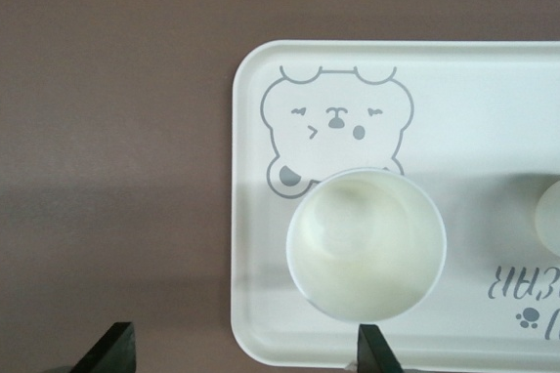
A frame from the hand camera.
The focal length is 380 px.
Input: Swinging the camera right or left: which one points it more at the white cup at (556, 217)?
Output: right
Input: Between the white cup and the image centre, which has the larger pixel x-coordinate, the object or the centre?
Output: the object
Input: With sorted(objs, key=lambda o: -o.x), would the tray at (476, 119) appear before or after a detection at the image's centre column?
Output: before
